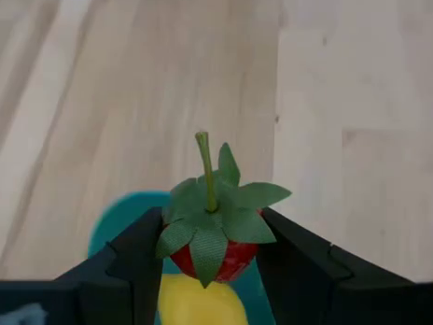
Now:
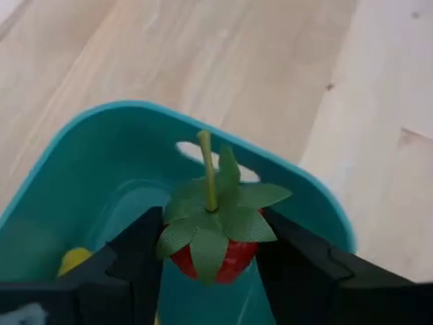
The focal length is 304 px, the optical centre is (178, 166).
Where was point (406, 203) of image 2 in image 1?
[364, 186]
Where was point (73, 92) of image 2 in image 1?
[97, 189]
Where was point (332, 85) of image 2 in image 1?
[278, 116]
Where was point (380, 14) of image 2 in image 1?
[298, 49]
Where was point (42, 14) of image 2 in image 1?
[61, 142]
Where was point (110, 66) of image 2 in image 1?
[116, 162]
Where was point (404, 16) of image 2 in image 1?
[317, 44]
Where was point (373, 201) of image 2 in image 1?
[338, 193]
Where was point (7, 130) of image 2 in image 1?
[62, 231]
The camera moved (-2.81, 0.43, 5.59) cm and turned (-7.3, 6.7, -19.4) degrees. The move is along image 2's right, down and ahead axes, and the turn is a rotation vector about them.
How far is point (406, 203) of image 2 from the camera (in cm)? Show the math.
Same point in image 1: (364, 186)
Lens distortion: small
Without the rotation = (364, 186) rotated by (7.3, -6.7, 19.4) degrees = (308, 199)
Shift in x = 308 - 406 = -98 px
Pixels from centre = 308 - 178 = 130 px
Depth = (focal length × move right - pixels from centre × move ahead) / shift = (304 × (-2.81) - 130 × 5.59) / (-98) = (-854.24 - 726.7) / (-98) = -1580.94 / (-98) = 16.1 cm
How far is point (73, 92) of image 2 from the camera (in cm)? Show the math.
Same point in image 1: (97, 189)
Lens distortion: small
Without the rotation = (97, 189) rotated by (7.3, -6.7, 19.4) degrees = (61, 115)
Shift in y = 115 - 92 = 23 px
Pixels from centre = 115 - 166 = -51 px
Depth = (focal length × move down - pixels from centre × move ahead) / shift = (304 × 0.43 - (-51) × 5.59) / 23 = (130.72 - (-285.09)) / 23 = 415.81 / 23 = 18.1 cm
